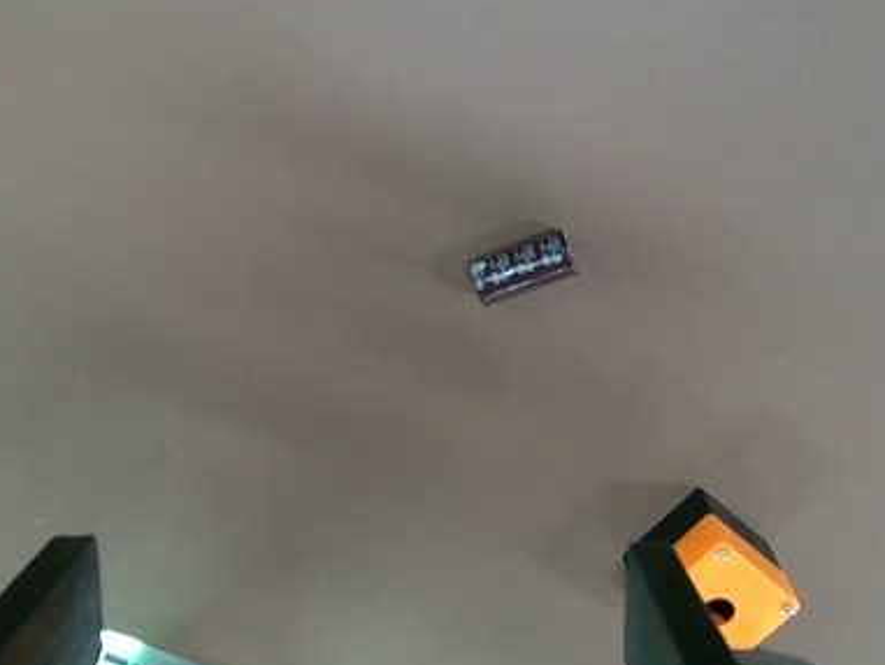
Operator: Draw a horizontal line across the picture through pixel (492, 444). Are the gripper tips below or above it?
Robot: Below
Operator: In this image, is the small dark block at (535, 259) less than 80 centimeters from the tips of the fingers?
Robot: Yep
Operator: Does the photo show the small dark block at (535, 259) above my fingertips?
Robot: Yep
